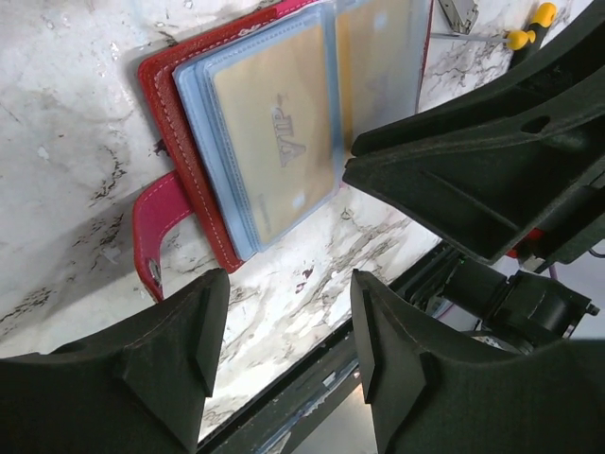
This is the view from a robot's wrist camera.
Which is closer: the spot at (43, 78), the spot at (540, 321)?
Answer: The spot at (43, 78).
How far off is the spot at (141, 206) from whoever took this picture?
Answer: 0.133 m.
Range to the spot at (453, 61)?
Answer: 0.250 m.
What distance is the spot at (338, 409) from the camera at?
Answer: 0.426 m.
